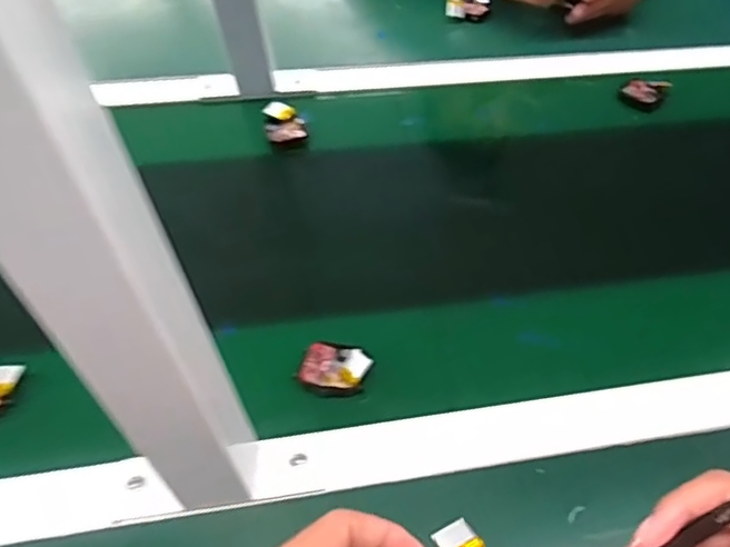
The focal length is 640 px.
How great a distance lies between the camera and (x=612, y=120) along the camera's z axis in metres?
0.86

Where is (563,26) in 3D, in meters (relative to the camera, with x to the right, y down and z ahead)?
(0.251, -0.311, 0.763)

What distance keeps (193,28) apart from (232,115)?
0.25m

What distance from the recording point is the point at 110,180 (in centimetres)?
25.3

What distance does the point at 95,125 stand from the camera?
0.801 feet

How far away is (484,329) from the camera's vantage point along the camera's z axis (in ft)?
1.56

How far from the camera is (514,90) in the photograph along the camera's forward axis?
3.003 ft

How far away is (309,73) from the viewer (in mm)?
710

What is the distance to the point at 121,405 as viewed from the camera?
0.32 metres

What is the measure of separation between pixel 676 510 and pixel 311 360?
269 mm

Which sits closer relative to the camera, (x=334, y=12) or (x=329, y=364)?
(x=329, y=364)

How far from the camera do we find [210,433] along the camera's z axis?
0.35m

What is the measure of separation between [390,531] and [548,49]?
2.139 ft

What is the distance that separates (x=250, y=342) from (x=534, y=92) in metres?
0.63

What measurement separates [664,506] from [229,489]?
23.9 centimetres

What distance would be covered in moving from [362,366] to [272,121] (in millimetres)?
309

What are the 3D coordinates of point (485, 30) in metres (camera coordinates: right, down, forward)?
(0.155, -0.304, 0.778)

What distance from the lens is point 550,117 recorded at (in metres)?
0.90

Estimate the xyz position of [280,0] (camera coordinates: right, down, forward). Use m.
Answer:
(-0.095, -0.340, 0.824)
